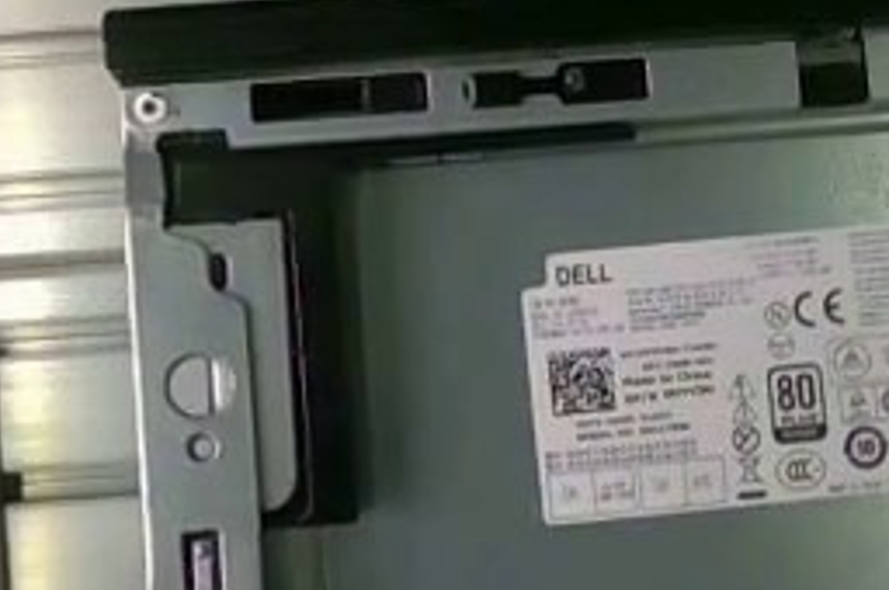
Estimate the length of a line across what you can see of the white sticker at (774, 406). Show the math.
True size ≈ 4.2 cm
Edges: (760, 239), (783, 501)
Apparent size = √((783 − 760)² + (501 − 239)²) = 263 px
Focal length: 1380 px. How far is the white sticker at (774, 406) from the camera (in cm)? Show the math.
Distance = focal length × true size ÷ apparent size = 1380 × 4.2 ÷ 263 = 22.0 cm
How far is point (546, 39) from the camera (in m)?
0.209
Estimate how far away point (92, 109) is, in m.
0.376
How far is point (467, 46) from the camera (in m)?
0.208
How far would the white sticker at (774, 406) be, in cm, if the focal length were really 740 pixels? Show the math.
Distance = focal length × true size ÷ apparent size = 740 × 4.2 ÷ 263 = 11.8 cm
